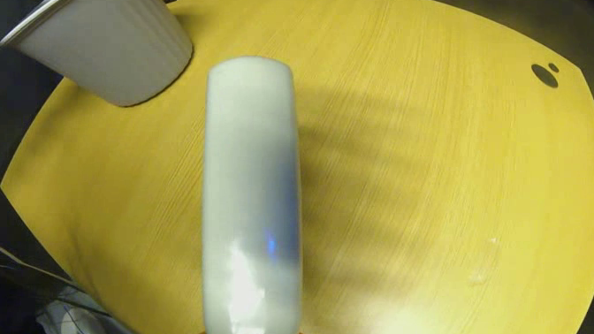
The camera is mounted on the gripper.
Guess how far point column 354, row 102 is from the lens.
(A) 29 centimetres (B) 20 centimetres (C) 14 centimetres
A
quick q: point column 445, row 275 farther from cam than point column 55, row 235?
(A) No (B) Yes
A
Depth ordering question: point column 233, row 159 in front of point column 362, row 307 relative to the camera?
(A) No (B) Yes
B
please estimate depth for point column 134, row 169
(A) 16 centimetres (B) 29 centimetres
B
